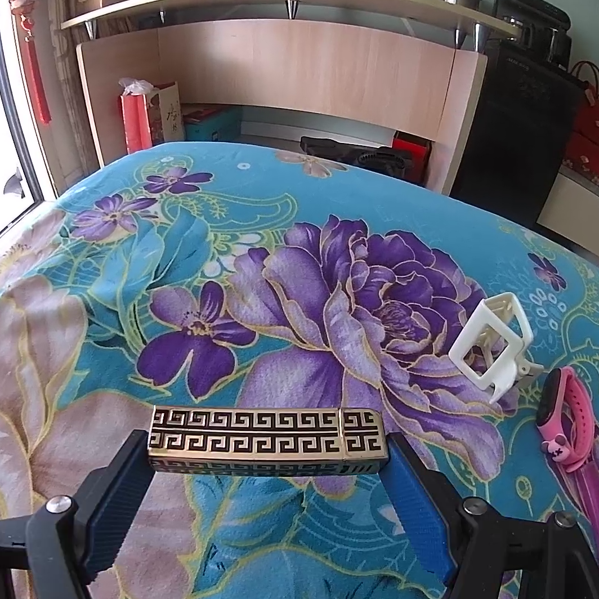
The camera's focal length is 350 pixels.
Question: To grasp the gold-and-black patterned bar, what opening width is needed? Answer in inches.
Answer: 0.9

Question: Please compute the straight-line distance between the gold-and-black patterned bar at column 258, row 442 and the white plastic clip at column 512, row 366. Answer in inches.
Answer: 5.4

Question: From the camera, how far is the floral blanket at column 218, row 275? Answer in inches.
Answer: 8.4

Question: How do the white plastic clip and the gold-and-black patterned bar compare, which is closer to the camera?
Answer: gold-and-black patterned bar

